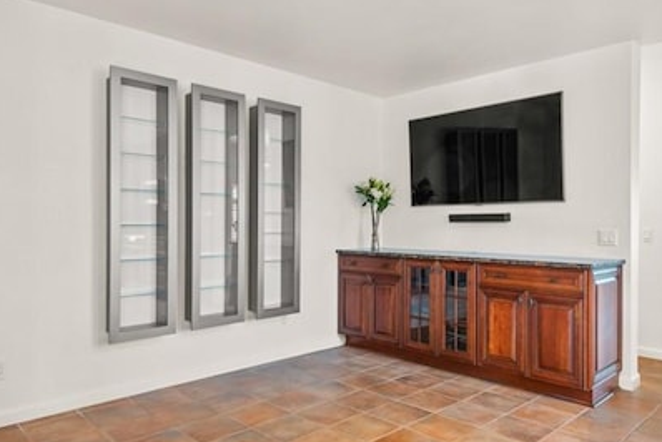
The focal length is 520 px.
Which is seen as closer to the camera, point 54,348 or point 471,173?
point 54,348

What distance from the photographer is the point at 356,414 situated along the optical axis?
3315 millimetres

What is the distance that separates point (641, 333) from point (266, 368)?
3.38m

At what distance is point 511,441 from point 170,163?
282 centimetres

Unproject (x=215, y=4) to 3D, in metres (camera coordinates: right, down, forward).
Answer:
(-0.72, -1.36, 3.29)

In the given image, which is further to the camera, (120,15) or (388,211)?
(388,211)

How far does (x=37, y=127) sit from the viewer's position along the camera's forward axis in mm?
3307

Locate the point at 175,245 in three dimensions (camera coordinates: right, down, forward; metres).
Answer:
(-1.10, 0.17, 3.77)

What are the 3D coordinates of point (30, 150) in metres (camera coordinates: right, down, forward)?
(-1.84, -0.44, 3.28)

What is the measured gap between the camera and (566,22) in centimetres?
348

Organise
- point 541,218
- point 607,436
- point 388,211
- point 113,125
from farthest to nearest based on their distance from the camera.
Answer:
point 388,211
point 541,218
point 113,125
point 607,436

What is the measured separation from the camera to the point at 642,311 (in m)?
4.63

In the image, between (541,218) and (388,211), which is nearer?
(541,218)

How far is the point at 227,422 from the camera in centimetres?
320

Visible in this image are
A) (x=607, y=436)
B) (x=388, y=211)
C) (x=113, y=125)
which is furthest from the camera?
(x=388, y=211)

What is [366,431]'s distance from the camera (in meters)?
3.05

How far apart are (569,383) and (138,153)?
3.36 m

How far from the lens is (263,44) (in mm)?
3991

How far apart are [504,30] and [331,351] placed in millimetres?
3143

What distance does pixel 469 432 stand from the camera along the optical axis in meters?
3.01

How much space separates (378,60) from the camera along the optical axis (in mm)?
4347

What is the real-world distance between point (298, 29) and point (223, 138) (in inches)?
42.2

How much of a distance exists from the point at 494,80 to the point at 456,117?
0.48 meters
